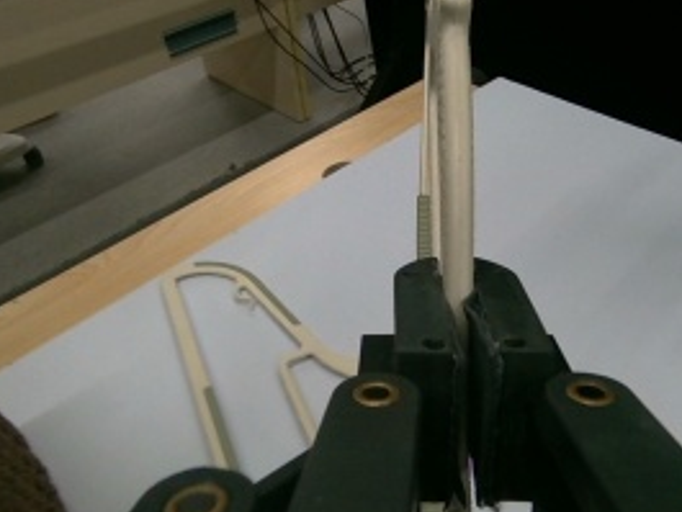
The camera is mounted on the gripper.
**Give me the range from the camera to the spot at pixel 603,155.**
The depth is 54.6 cm.

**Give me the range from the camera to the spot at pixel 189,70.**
The depth is 226.4 cm.

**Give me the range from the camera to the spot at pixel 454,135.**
The depth is 8.5 cm.

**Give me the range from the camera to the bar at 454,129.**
The depth is 8.5 cm.

